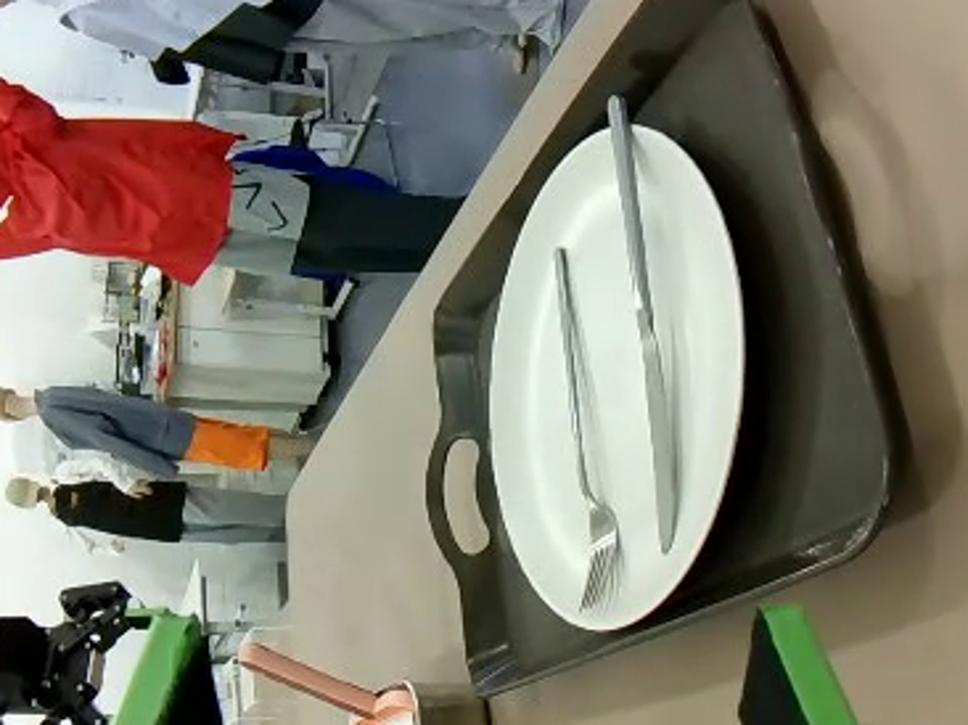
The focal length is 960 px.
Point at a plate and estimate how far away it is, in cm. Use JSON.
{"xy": [707, 340], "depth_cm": 41.6}
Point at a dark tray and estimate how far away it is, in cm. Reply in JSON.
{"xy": [813, 379], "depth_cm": 37.2}
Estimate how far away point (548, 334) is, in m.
0.568
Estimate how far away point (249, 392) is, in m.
4.538
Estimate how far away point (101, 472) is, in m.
4.803
